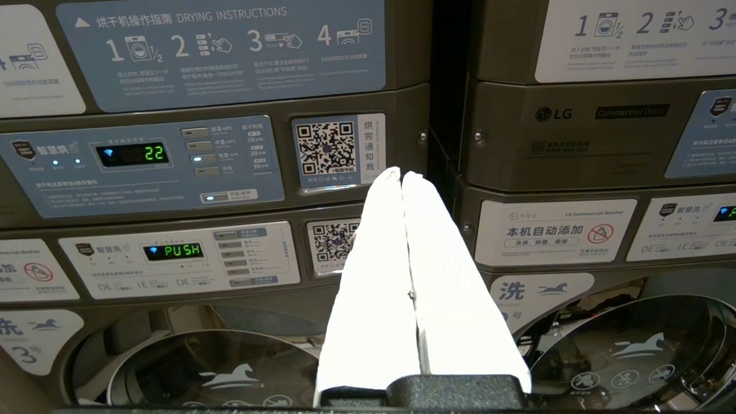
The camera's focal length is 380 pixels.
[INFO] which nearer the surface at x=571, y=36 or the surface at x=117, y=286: the surface at x=571, y=36
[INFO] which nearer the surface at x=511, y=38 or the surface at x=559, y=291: the surface at x=511, y=38
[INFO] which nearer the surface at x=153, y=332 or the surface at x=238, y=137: the surface at x=238, y=137
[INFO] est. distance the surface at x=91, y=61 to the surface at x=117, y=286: 30.0 centimetres
